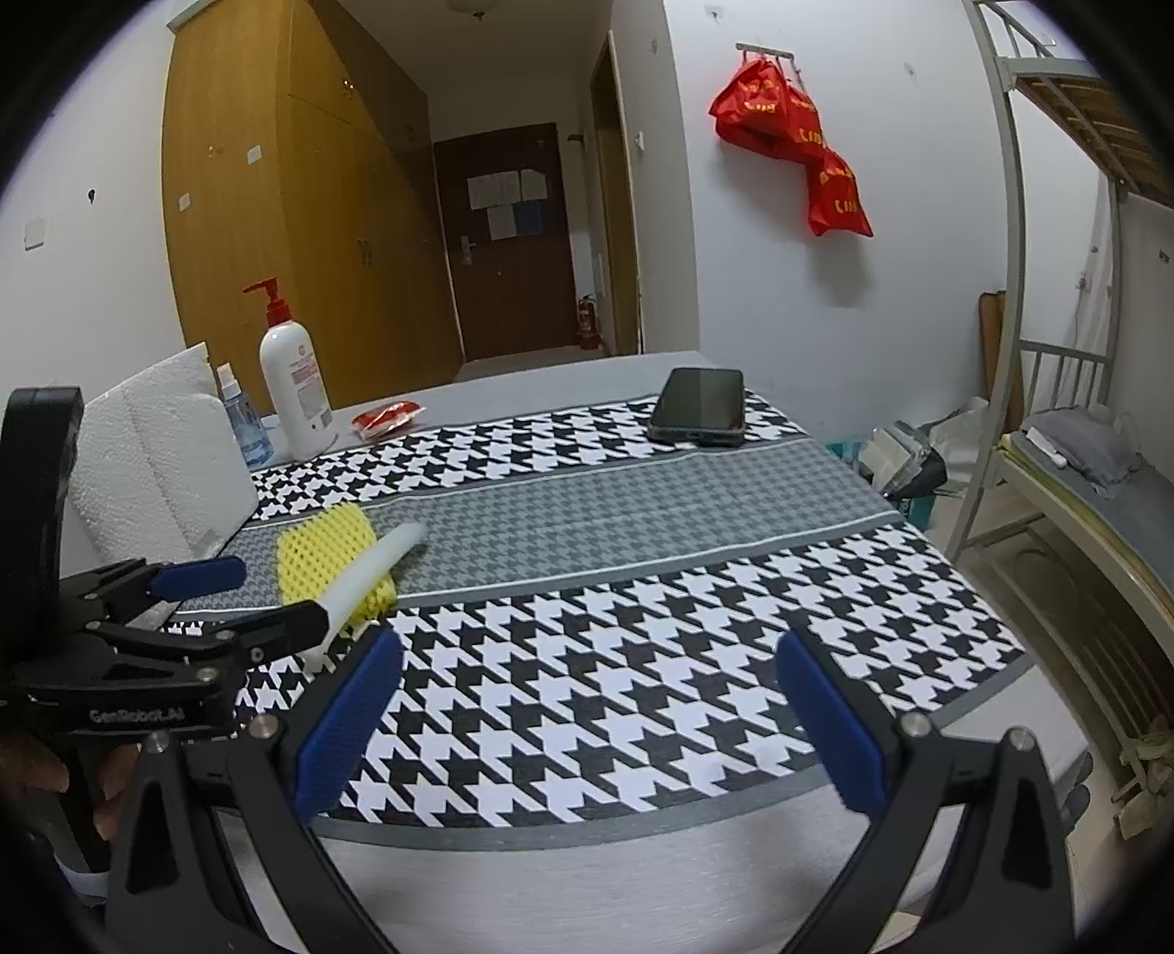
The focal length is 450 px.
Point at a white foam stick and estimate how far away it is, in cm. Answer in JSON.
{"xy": [356, 581], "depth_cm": 20.5}
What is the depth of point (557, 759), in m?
0.141
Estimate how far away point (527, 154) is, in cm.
286.0
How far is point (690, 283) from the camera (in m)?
1.243
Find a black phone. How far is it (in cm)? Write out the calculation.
Location: (703, 402)
Endpoints: (657, 405), (744, 408)
Size in the image = sqrt((744 - 657)^2 + (408 - 405)^2) = 87 px
Physical size: about 7.5 cm
Distance = focal length * physical size / size in the image = 450 * 7.5 / 87 = 38.8 cm
